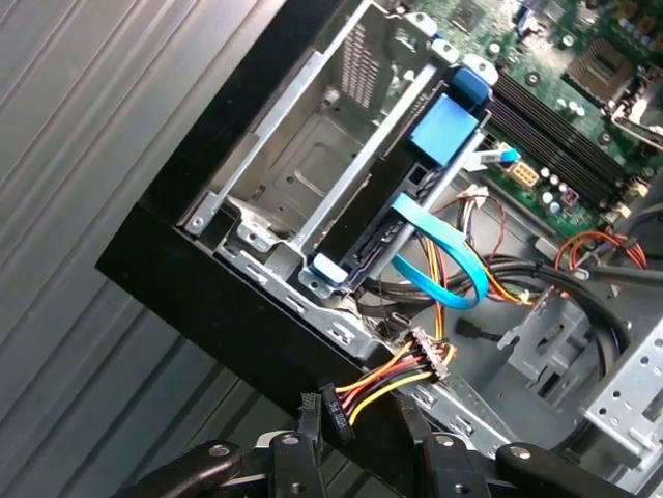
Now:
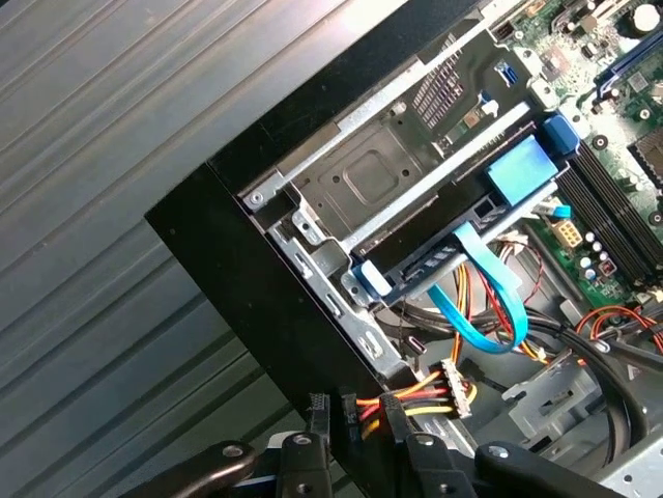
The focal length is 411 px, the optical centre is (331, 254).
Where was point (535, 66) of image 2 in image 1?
[429, 28]
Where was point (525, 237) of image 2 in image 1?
[485, 188]
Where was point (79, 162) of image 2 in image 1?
[40, 228]
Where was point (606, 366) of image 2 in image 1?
[586, 293]
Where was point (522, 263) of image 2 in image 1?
[489, 213]
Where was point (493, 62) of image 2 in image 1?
[393, 32]
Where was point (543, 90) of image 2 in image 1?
[443, 48]
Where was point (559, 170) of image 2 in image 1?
[480, 120]
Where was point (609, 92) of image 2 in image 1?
[528, 29]
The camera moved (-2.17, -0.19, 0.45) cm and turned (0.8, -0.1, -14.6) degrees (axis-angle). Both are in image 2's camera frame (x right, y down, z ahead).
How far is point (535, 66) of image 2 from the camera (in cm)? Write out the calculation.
In image 1: (429, 28)
Lens distortion: small
Without the rotation = (429, 28) rotated by (-0.8, 0.1, 14.6) degrees = (482, 67)
Parallax in x = 482 - 535 = -53 px
Pixels from centre = 482 - 331 = 151 px
Depth = (focal length * move right - pixels from centre * move ahead) / parallax = (411 * (-2.17) - 151 * 0.45) / (-53) = (-891.87 - 67.95) / (-53) = -959.82 / (-53) = 18.1 cm
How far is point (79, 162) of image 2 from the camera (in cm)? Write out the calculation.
In image 1: (40, 228)
Lens distortion: small
Without the rotation = (40, 228) rotated by (-0.8, 0.1, 14.6) degrees = (57, 162)
Parallax in x = 57 - 79 = -22 px
Pixels from centre = 57 - 331 = -274 px
Depth = (focal length * move right - pixels from centre * move ahead) / parallax = (411 * (-2.17) - (-274) * 0.45) / (-22) = (-891.87 - (-123.3)) / (-22) = -768.57 / (-22) = 34.9 cm
